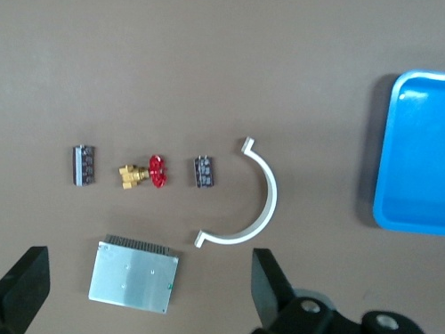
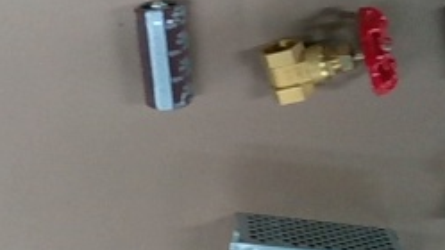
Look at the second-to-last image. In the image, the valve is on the left.
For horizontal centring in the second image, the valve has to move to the left.
